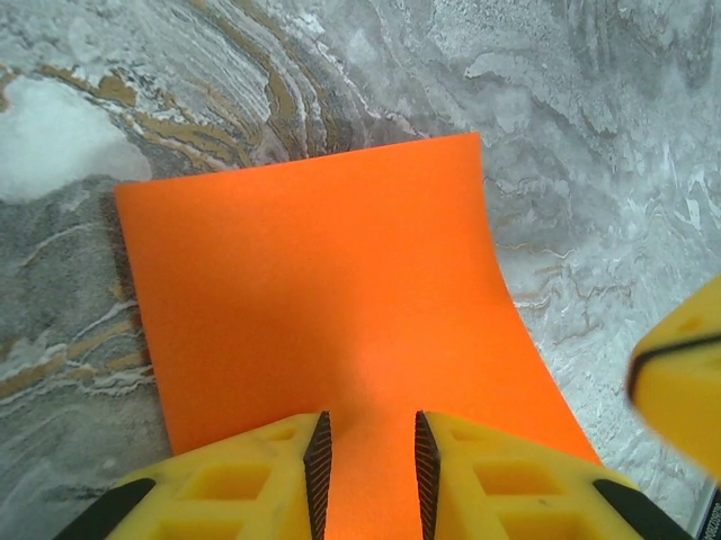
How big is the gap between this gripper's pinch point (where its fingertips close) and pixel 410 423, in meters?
0.025

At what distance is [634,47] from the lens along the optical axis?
0.228 meters

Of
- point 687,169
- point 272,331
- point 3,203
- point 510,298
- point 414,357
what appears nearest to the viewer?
point 3,203

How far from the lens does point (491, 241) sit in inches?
5.65

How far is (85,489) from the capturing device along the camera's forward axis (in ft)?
0.229

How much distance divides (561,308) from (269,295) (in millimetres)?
131

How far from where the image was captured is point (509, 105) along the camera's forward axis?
0.493ft

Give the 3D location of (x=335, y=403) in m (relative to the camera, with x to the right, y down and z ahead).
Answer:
(-0.007, 0.030, 0.099)

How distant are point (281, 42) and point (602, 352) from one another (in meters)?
0.188

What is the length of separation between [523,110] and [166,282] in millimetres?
134

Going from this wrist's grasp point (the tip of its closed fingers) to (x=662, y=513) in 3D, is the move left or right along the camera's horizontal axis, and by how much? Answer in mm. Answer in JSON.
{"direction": "right", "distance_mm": 36}

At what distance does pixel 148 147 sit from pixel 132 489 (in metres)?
0.054

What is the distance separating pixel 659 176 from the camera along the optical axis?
255 millimetres

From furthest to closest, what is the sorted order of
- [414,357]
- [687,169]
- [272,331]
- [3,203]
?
[687,169]
[414,357]
[272,331]
[3,203]

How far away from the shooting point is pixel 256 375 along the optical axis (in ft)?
0.285

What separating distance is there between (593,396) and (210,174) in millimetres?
189

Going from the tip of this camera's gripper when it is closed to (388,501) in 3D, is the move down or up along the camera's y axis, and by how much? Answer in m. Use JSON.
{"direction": "down", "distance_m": 0.024}

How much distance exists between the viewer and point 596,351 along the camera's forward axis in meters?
0.198

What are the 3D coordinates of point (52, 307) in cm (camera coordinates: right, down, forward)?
(-4.8, 0.6, 6.7)

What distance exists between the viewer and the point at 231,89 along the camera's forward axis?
3.36 inches

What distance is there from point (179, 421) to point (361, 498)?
5.1 cm

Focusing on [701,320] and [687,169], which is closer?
[701,320]

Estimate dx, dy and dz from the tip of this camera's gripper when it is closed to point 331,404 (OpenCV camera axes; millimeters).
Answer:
(-9, -5, 6)

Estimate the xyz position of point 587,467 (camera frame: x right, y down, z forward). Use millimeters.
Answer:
(33, 30, 66)

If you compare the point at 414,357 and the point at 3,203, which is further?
the point at 414,357

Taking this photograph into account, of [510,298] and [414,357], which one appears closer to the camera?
[414,357]

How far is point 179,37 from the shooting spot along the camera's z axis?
79 millimetres
